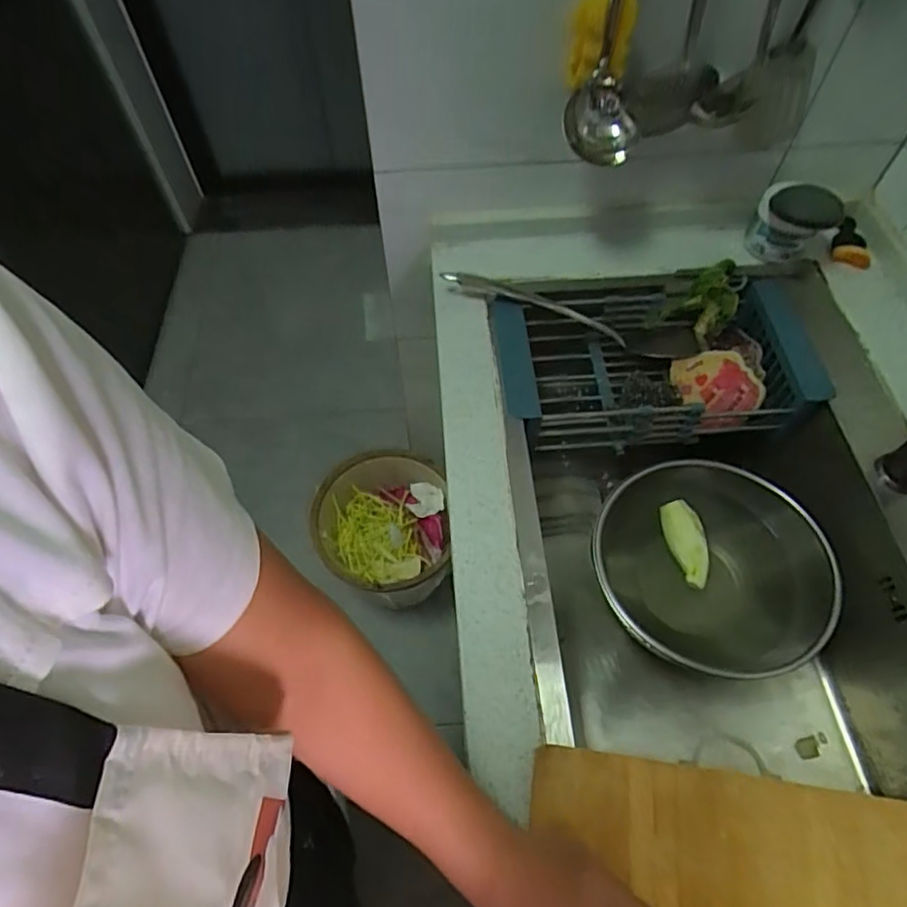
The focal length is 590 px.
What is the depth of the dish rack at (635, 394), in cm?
75.8
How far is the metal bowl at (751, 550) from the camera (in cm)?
68.4
